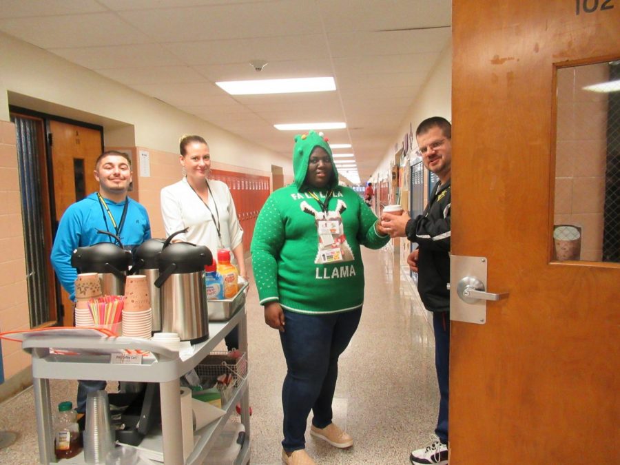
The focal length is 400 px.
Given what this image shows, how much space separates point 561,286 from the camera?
3.53ft

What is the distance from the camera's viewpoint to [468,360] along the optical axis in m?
1.19

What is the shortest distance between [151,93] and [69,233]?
301 centimetres

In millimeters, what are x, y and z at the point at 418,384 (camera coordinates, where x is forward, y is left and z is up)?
(2705, -730, -1024)

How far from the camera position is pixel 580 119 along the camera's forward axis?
1.14m

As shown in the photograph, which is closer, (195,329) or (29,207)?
(195,329)

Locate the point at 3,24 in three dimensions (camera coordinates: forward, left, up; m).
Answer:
(2.56, 1.95, 1.32)

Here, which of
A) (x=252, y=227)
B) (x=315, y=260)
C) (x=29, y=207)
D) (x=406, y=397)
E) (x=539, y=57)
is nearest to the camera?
(x=539, y=57)

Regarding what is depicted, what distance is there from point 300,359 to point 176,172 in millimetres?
4125

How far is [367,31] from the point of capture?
111 inches

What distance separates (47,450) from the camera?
1148 mm

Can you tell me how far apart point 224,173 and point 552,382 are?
6.01 m

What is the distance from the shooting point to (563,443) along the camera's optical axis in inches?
43.6

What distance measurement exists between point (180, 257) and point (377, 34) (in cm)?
240

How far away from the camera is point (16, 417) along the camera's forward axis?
2404mm

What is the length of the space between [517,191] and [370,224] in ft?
2.82

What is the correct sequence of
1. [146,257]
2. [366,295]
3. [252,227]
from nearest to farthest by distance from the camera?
[146,257], [366,295], [252,227]

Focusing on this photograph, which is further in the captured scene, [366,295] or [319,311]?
[366,295]

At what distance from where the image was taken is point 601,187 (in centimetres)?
123

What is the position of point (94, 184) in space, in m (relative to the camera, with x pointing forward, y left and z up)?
(3.96, 2.12, 0.47)

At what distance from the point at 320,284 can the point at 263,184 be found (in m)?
7.70

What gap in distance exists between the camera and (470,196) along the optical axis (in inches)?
45.1

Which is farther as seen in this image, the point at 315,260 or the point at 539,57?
the point at 315,260
